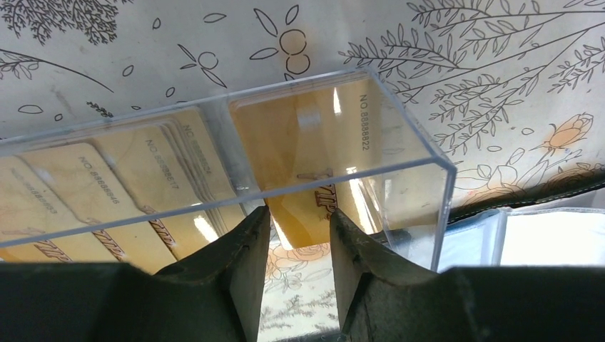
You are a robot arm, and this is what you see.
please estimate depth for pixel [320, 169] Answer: 13.5 cm
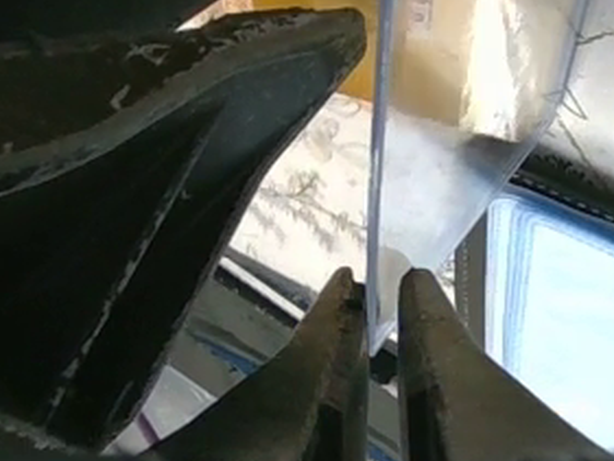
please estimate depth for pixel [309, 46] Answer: 13.5 cm
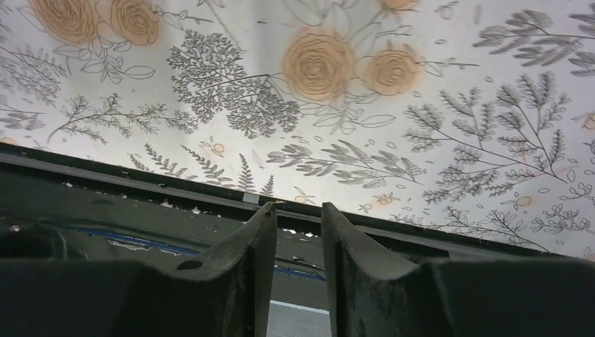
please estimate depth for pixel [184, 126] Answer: 20.9 cm
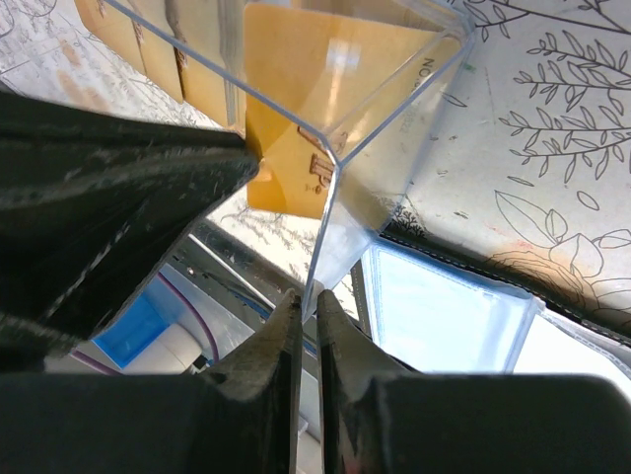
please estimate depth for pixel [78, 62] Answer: 29.6 cm
